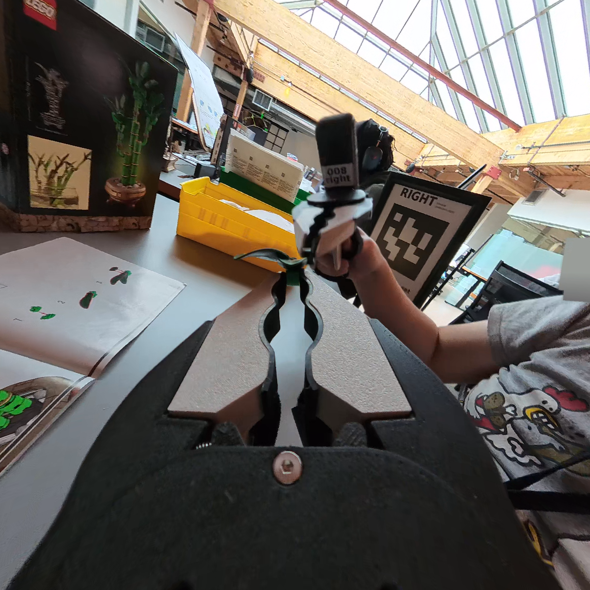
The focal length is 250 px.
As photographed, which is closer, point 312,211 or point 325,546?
point 325,546

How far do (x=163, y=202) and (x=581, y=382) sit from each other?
81.3cm

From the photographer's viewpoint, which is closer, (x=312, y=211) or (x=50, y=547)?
(x=50, y=547)

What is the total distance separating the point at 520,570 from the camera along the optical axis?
41 mm

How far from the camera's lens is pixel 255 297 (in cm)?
10.9

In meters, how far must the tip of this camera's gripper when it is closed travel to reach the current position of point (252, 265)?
0.421

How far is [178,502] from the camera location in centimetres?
4.6

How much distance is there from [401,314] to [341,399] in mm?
364

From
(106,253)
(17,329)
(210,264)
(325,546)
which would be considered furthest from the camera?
(210,264)

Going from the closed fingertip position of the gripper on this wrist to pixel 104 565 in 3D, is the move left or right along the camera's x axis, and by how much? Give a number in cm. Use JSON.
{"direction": "left", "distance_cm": 2.9}

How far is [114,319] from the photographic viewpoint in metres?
0.268

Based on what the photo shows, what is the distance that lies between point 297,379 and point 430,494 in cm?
27.6

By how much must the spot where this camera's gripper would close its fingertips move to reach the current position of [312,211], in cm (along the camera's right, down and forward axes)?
(2.1, -8.0, 12.8)

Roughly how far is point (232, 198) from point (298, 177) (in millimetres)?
227

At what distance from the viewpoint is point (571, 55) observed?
14.281 ft

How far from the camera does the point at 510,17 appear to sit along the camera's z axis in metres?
4.637

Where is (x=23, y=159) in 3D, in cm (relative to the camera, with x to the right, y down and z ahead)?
(-31.5, -15.8, 28.7)

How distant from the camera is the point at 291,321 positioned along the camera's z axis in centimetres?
42.4

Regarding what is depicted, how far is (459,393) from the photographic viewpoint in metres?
0.387

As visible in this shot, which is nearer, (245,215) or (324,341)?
(324,341)

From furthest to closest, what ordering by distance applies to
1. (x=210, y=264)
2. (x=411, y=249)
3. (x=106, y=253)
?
(x=411, y=249), (x=210, y=264), (x=106, y=253)

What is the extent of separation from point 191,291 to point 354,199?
263 mm

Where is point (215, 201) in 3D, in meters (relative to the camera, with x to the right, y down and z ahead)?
(-0.155, -0.182, 0.482)

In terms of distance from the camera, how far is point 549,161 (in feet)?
15.379

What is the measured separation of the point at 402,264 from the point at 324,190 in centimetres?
39.1

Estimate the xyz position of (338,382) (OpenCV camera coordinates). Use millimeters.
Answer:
(13, 25, 72)

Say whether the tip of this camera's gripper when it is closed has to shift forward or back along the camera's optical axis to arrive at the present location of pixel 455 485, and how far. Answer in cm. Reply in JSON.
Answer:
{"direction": "back", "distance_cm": 10.2}
